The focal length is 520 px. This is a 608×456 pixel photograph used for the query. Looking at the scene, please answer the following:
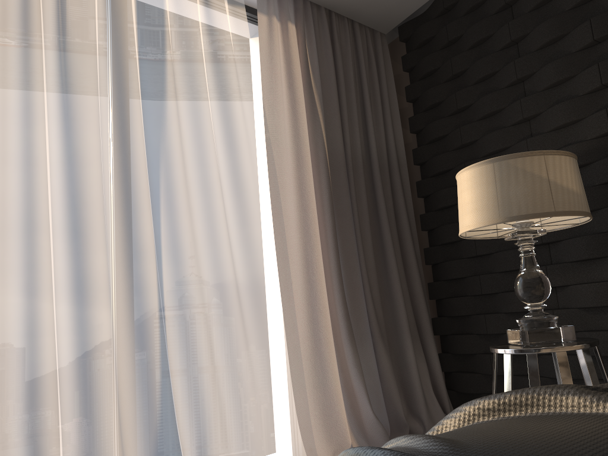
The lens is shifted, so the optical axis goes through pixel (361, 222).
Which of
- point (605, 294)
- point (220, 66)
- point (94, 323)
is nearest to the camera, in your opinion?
point (94, 323)

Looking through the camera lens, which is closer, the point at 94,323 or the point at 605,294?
the point at 94,323

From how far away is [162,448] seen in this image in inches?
76.0

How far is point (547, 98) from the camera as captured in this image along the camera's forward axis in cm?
240

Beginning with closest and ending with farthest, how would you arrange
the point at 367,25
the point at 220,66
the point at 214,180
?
the point at 214,180
the point at 220,66
the point at 367,25

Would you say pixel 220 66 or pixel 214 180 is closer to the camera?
pixel 214 180

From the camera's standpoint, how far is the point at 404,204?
3064 millimetres

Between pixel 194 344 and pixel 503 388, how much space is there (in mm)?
1496

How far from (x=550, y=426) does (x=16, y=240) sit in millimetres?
1811

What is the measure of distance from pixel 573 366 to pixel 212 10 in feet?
7.56

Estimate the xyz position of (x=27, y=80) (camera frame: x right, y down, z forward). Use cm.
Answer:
(-118, -50, 185)

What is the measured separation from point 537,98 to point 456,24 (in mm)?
730

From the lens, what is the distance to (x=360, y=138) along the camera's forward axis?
2.97m

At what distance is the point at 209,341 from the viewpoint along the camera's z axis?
7.10 ft

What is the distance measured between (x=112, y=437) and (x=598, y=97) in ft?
7.51

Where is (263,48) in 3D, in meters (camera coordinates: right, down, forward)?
(-0.50, -0.88, 2.64)

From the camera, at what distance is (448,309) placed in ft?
9.38

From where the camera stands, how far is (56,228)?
1897mm

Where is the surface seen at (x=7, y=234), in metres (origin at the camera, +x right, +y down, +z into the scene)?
(-1.18, 0.04, 1.74)

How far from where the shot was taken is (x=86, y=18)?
2022mm

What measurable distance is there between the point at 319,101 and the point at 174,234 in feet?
3.51

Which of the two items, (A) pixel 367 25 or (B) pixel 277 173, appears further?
(A) pixel 367 25

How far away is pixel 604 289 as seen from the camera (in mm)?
2134
